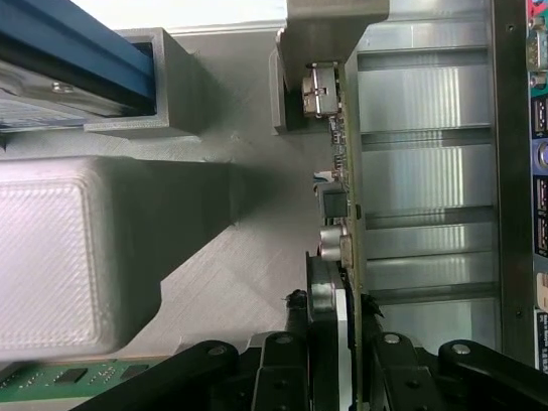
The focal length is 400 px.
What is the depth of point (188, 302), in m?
0.197
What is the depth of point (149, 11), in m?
0.193
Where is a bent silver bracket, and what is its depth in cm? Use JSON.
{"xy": [330, 12], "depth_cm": 7.2}
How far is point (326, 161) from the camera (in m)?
0.194
